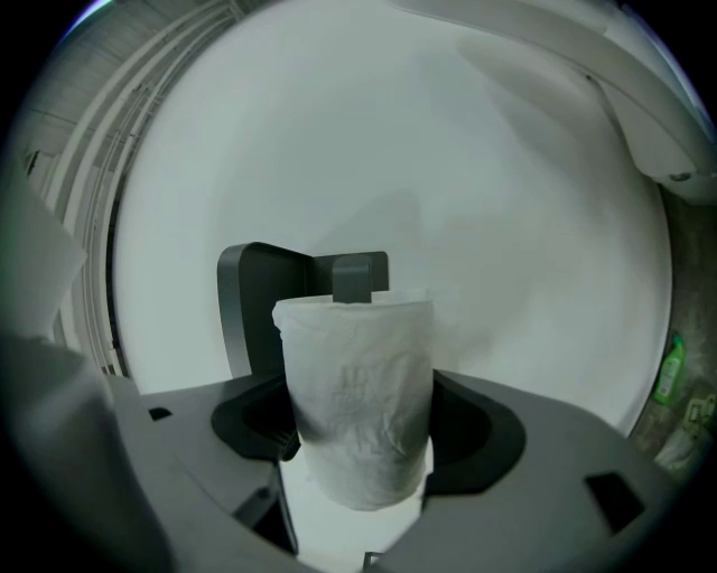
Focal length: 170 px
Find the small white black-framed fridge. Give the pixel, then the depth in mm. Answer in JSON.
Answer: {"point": null, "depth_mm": null}
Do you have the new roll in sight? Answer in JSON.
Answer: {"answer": true}
